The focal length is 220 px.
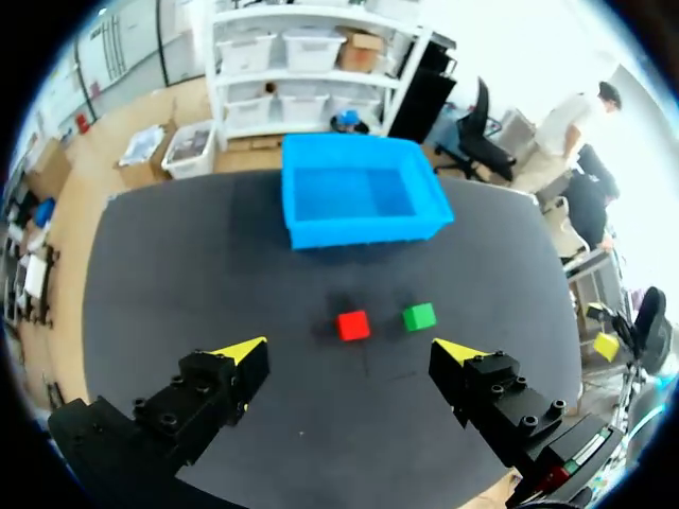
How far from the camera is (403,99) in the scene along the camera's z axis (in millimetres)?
1232

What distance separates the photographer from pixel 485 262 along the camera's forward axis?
375 mm

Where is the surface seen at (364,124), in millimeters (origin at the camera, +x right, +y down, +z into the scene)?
(96, -847, 1221)

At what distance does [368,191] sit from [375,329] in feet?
0.734

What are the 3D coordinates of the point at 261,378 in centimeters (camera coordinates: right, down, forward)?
(-4.3, 5.9, 9.4)

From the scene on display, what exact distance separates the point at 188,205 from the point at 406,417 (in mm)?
452

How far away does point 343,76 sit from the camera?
0.929 m

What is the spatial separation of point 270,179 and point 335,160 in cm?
11.5

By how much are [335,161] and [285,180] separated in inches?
5.27

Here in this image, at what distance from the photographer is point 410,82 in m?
1.092

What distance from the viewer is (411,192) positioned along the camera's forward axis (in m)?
0.377

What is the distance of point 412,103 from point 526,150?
36.52 inches

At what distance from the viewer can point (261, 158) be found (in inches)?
50.31

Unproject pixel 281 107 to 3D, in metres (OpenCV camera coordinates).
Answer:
(-0.428, -0.968, 1.140)

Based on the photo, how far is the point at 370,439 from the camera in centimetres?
22.1

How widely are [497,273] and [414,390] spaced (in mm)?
279

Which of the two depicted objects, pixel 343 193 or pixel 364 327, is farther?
pixel 343 193

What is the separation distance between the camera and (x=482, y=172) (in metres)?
1.590

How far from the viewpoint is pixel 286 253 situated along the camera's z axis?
0.295 m

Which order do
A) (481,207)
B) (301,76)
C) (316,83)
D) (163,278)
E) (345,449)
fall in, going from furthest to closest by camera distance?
(316,83), (301,76), (481,207), (163,278), (345,449)

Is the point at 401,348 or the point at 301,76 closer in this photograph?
the point at 401,348

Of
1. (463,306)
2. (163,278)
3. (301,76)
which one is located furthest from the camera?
(301,76)
